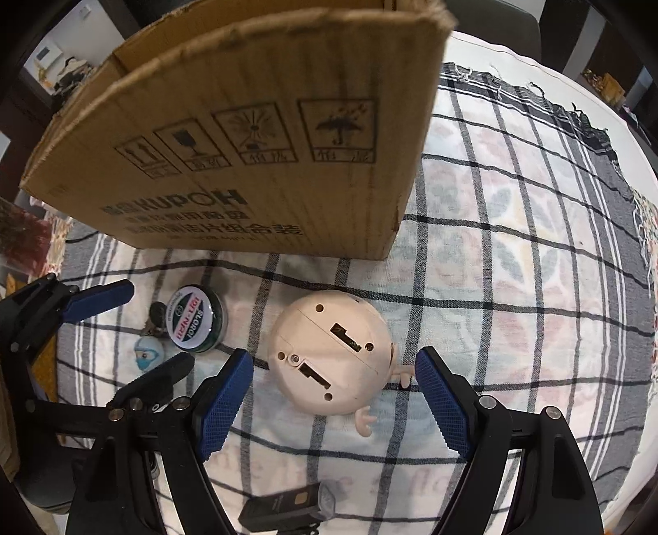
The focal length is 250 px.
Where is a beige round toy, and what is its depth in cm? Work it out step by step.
Pixel: (331, 357)
Edges: (280, 313), (380, 392)
Size in the image = √((380 − 280)² + (392 − 313)²) = 127 px
Physical size ≈ 6.9 cm
Distance from the camera = focal length × physical size ÷ size in the image = 250 × 6.9 ÷ 127 = 13.6 cm
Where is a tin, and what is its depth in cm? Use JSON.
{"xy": [194, 319], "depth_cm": 15.3}
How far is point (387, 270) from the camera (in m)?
0.165
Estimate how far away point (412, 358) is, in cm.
15.1
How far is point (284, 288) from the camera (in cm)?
17.0
